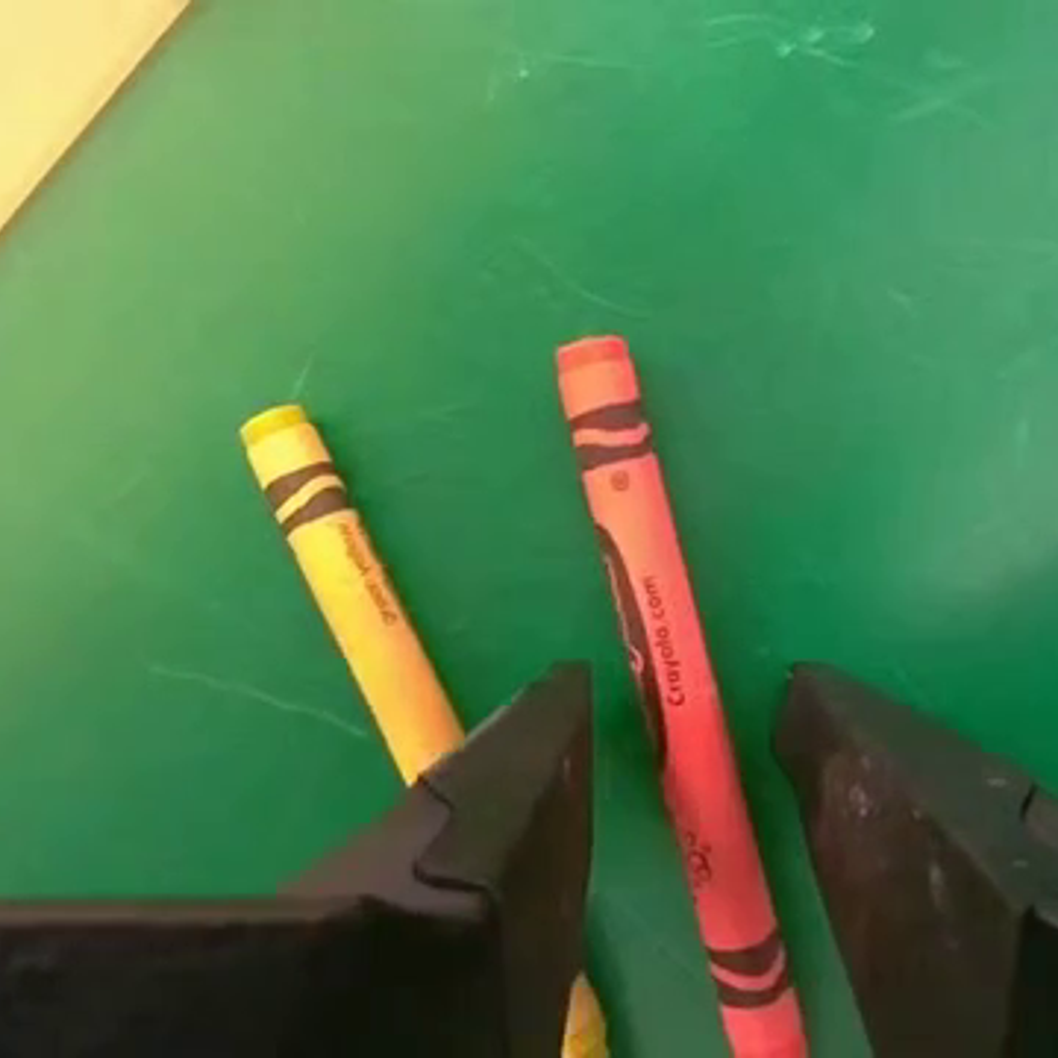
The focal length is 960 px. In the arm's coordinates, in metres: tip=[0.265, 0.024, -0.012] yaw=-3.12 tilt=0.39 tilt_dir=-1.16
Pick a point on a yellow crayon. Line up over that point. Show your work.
Yellow crayon: at (327, 530)
Spot straight below the gripper: (701, 703)
Error right in the picture ~ -0.043 m
Error up in the picture ~ 0.020 m
Picture right, in the arm's axes = (cos(yaw), sin(yaw)) = (cos(-3.12), sin(-3.12)) = (-1.000, -0.022)
Picture up, in the arm's axes = (-sin(yaw), cos(yaw)) = (0.022, -1.000)
Move = error right * picture right + error up * picture up = -0.043 * (-1.000, -0.022) + 0.020 * (0.022, -1.000) = (0.043, -0.019) m
Target = tip + move = (0.265, 0.024) + (0.043, -0.019) = (0.308, 0.005) m
Length of the move = sqrt(0.043**2 + (-0.019)**2) = 0.047 m
Lined up before moving (within 0.02 m)? 0.047 >= 0.02, so no
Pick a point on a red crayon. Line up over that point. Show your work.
Red crayon: at (621, 468)
Spot straight below the gripper: (701, 703)
Error right in the picture ~ -0.008 m
Error up in the picture ~ 0.027 m
Picture right, in the arm's axes = (cos(yaw), sin(yaw)) = (cos(-3.12), sin(-3.12)) = (-1.000, -0.022)
Picture up, in the arm's axes = (-sin(yaw), cos(yaw)) = (0.022, -1.000)
Move = error right * picture right + error up * picture up = -0.008 * (-1.000, -0.022) + 0.027 * (0.022, -1.000) = (0.009, -0.027) m
Target = tip + move = (0.265, 0.024) + (0.009, -0.027) = (0.274, -0.003) m
Length of the move = sqrt(0.009**2 + (-0.027)**2) = 0.028 m
Lined up before moving (within 0.02 m)? 0.028 >= 0.02, so no
